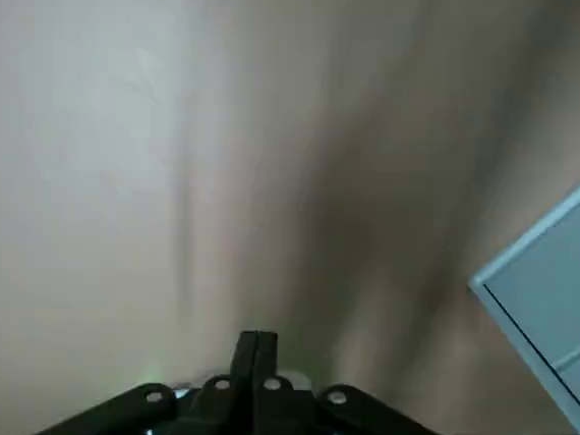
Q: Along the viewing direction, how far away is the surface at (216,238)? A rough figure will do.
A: roughly 49 centimeters
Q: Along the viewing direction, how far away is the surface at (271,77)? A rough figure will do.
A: roughly 39 centimeters
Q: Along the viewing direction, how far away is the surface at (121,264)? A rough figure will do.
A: roughly 49 centimeters
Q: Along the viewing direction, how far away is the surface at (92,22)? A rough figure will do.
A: roughly 35 centimeters
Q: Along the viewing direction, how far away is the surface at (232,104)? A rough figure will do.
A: roughly 40 centimeters
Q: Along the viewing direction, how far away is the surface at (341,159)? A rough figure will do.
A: roughly 45 centimeters
